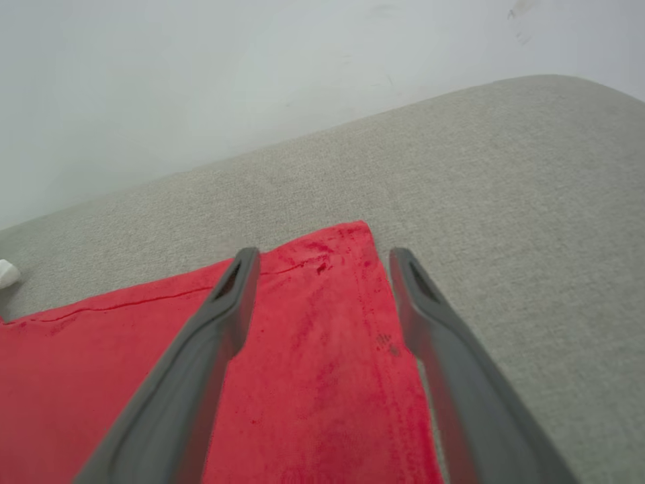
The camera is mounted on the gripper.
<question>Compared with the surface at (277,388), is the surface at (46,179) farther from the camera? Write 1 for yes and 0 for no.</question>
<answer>1</answer>
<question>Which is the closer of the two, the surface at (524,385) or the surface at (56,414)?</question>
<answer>the surface at (524,385)</answer>
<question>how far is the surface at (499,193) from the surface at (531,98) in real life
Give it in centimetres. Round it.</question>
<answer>16 centimetres</answer>
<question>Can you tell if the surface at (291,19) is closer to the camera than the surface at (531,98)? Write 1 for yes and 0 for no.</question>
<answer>0</answer>
